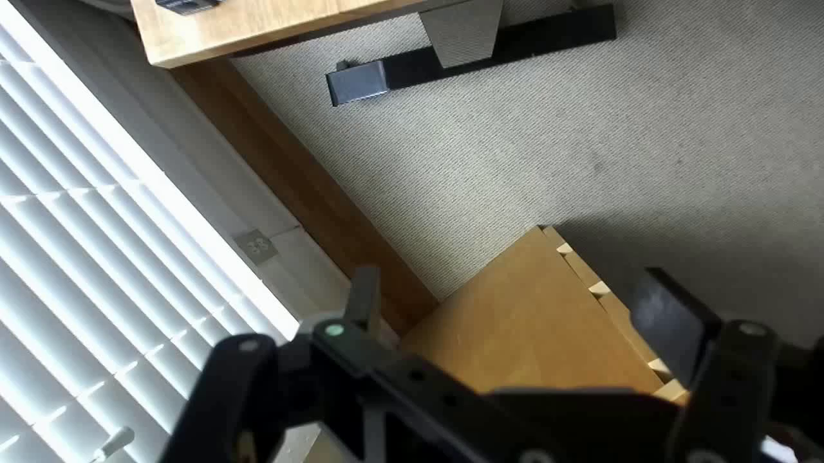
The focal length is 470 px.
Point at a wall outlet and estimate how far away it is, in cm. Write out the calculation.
Location: (255, 246)
Edge pixels: (244, 232), (267, 260)
Size in pixels = √((267 − 244)² + (260 − 232)²) = 36 px
True size ≈ 7.4 cm
Depth = focal length × true size ÷ size in pixels = 470 × 7.4 ÷ 36 = 96.6 cm
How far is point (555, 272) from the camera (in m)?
0.862
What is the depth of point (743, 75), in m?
1.050
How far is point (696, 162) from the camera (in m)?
1.105
